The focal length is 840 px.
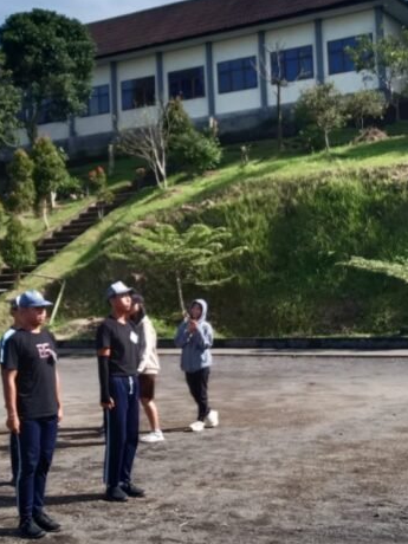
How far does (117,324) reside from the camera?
7.78 meters

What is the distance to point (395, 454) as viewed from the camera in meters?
8.89

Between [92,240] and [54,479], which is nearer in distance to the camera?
[54,479]

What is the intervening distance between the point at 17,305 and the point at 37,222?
28238mm

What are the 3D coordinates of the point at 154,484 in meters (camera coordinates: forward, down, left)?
(7.91, 1.94, 0.46)

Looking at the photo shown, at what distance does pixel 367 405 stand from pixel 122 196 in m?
23.2

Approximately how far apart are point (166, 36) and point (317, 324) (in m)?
22.1

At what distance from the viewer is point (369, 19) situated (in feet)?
112

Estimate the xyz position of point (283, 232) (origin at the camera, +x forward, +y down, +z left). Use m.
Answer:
(25.22, -1.20, -2.36)

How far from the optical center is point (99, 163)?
41111 millimetres

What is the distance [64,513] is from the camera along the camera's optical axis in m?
7.04

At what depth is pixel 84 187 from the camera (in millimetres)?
38198

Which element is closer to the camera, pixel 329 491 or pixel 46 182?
pixel 329 491

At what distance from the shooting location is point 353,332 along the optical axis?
21842 mm

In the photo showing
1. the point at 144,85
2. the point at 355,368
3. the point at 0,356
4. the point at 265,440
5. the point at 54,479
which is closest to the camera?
the point at 0,356

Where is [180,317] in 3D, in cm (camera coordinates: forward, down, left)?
(2510, 133, 71)

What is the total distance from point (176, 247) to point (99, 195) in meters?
11.0

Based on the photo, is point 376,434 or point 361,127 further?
point 361,127

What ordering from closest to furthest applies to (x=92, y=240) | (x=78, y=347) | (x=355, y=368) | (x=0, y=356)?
(x=0, y=356) < (x=355, y=368) < (x=78, y=347) < (x=92, y=240)

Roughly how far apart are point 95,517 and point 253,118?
3147 centimetres

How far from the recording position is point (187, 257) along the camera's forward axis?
24.9 m

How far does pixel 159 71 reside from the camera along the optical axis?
39816mm

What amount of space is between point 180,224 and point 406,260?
325 inches
